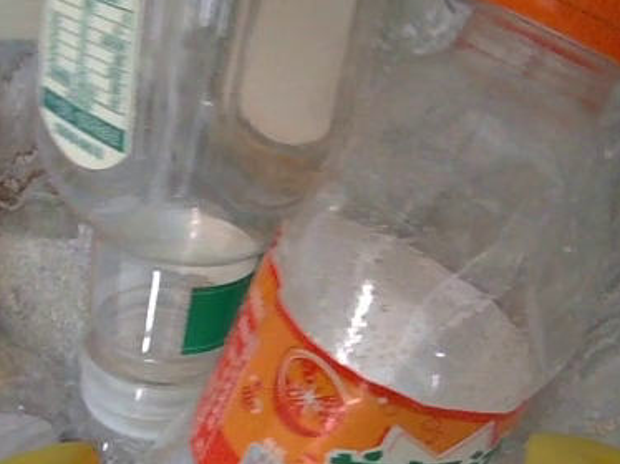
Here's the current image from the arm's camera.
Operator: So how far is pixel 526,32 from the orange-capped bottle located at 420,375 in cm? No need to be exact. Return JSON.
Robot: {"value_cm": 5}
Operator: So how far is pixel 118,111 from pixel 370,391 in cm? No need to be exact. Return JSON.
Robot: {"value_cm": 7}
Operator: So how far is pixel 297,14 from pixel 45,52 in cm? No need to be exact. Return JSON.
Robot: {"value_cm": 6}
Operator: So how far is pixel 30,272 from pixel 87,385 in cm? No need to be exact. Return JSON.
Robot: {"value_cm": 12}
Operator: Estimate how far from the lens pixel 118,111 is. (Unit: cm) No need to be exact. Return JSON.
Robot: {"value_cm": 12}
Operator: Out of pixel 45,52 and pixel 526,32, which one is the farther away? Return JSON.
Robot: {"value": "pixel 45,52"}
Operator: Which of the orange-capped bottle located at 420,375 and pixel 30,272 is the camera farther from? Return JSON.
Robot: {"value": "pixel 30,272"}
